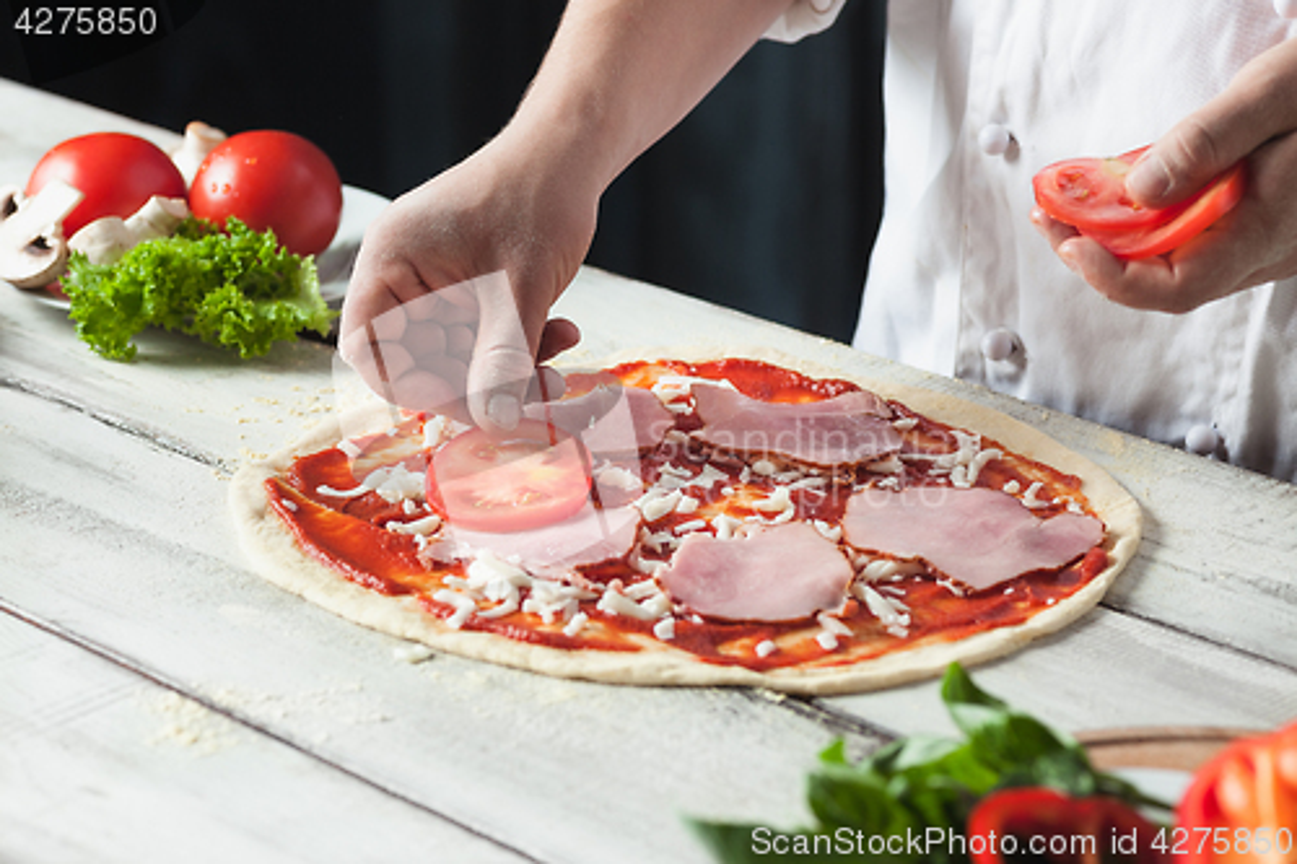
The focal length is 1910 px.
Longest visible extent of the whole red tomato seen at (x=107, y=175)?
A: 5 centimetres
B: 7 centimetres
B

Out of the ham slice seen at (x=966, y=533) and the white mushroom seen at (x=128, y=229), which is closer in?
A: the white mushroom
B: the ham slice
B

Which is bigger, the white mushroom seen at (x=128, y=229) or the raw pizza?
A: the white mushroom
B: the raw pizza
B

